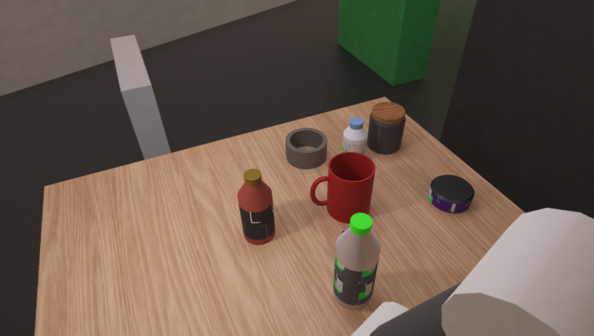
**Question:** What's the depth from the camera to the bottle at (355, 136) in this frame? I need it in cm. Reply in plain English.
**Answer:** Estimated at 85.7 cm.

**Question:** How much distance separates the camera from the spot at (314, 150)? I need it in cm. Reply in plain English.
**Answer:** Maybe 88.1 cm.

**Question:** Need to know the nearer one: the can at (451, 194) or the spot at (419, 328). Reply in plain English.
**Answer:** Pretty sure it's the spot at (419, 328).

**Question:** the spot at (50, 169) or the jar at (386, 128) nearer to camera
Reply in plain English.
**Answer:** Should be the jar at (386, 128).

